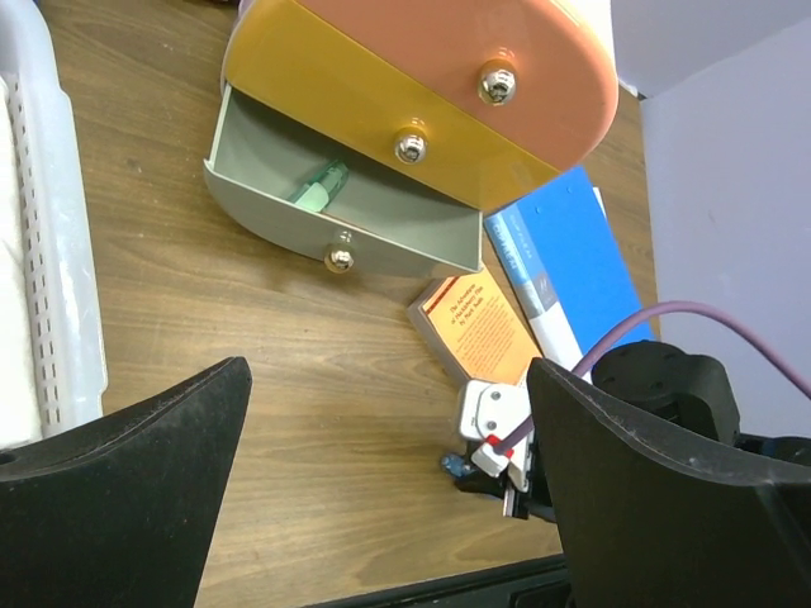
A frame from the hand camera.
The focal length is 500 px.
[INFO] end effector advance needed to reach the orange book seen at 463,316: 22.4cm
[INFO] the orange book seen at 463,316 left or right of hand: right
